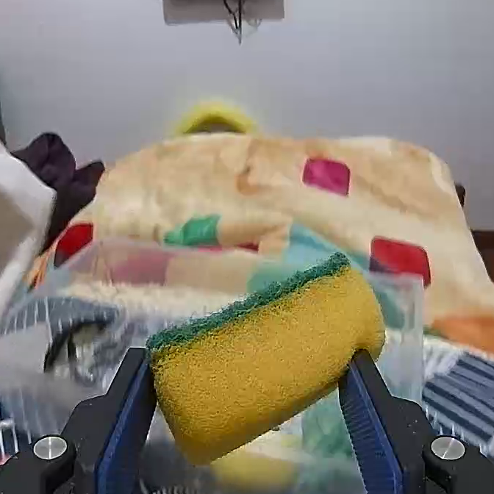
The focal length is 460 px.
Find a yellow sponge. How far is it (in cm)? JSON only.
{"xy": [242, 369], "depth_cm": 10.3}
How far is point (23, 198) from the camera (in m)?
0.158
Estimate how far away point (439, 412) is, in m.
0.270
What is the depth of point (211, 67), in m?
1.463
